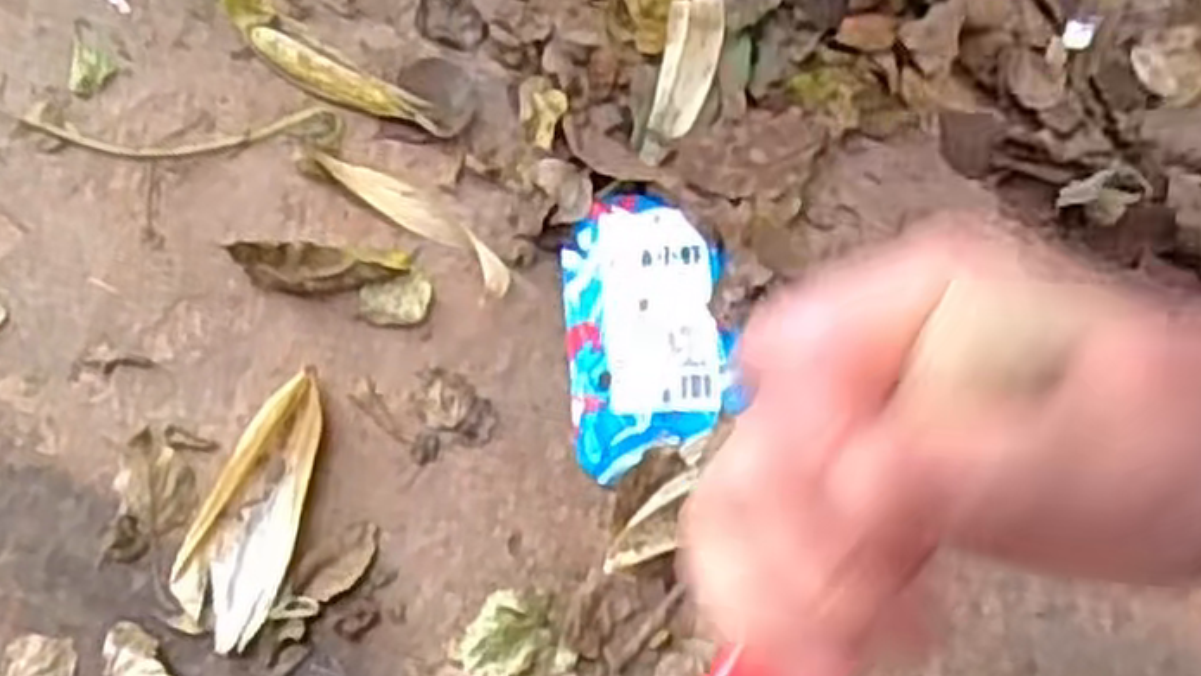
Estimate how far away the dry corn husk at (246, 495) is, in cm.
93.7
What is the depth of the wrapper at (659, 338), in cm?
96.8
